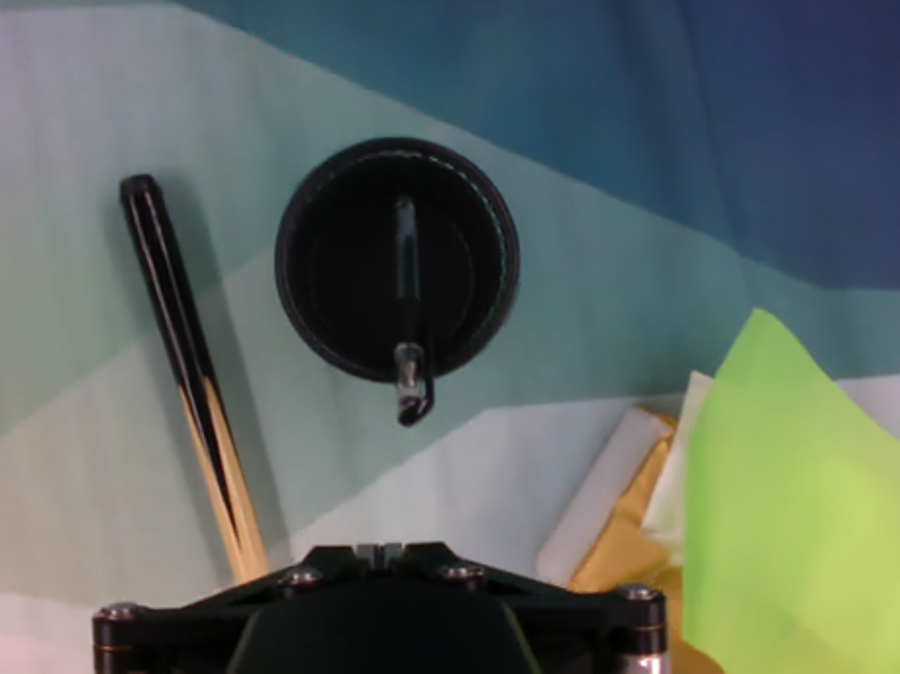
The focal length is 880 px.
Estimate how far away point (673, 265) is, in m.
0.42
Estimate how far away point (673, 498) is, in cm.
36.3
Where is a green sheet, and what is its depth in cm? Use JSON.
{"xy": [846, 543], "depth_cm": 36.9}
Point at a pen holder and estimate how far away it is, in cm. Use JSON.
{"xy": [399, 236], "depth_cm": 39.3}
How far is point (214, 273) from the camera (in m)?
0.42
